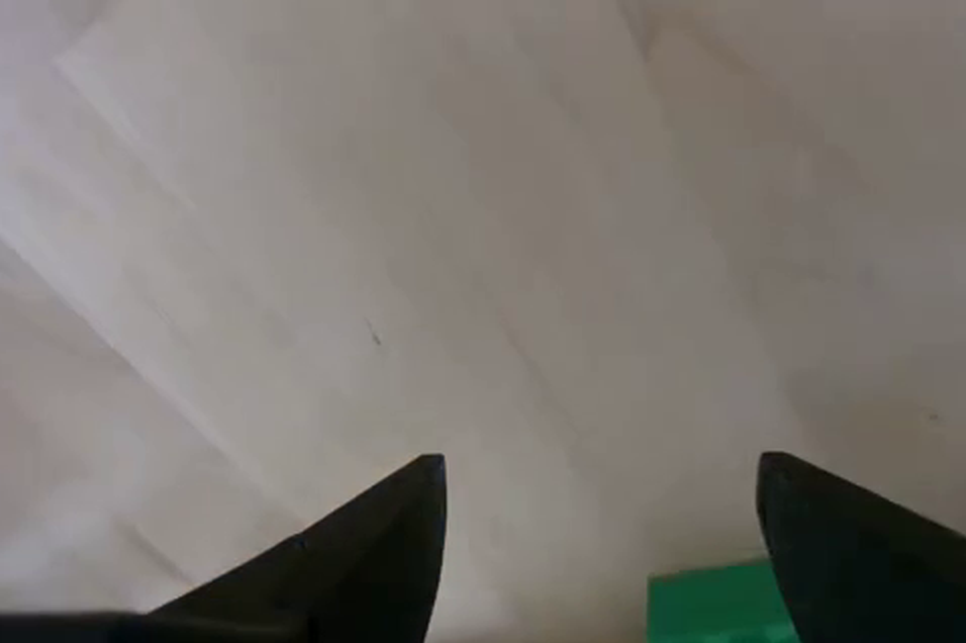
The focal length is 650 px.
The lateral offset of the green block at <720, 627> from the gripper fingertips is 3.2 centimeters right.
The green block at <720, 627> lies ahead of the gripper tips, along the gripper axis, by 2.5 centimeters.
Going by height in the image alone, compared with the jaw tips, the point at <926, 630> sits lower.
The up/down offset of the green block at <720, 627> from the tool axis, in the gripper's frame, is 5.4 centimeters down.
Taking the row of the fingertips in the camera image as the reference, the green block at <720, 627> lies below it.
